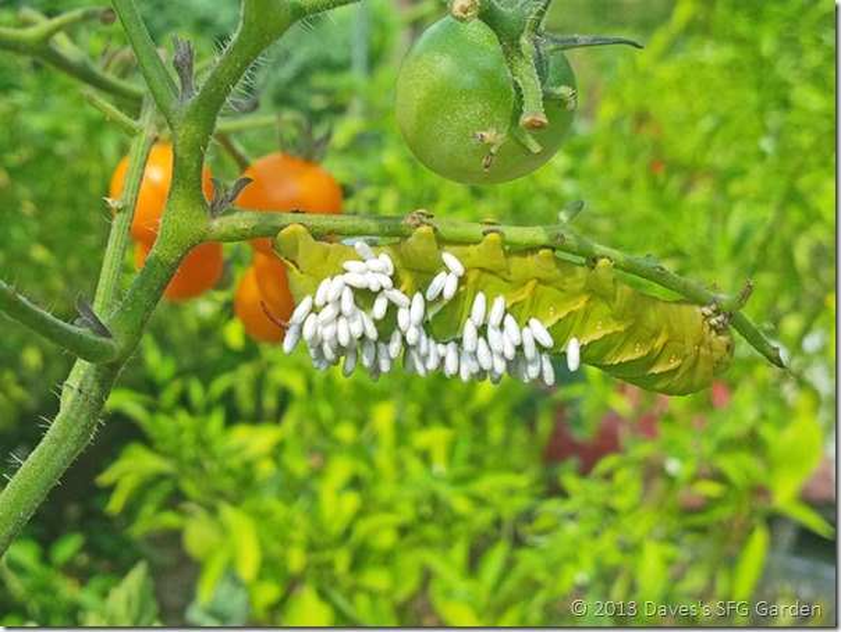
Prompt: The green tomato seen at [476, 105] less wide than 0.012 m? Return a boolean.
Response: False

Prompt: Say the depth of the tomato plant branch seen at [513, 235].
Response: 0.223 m

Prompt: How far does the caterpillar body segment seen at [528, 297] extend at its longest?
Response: 0.068 m

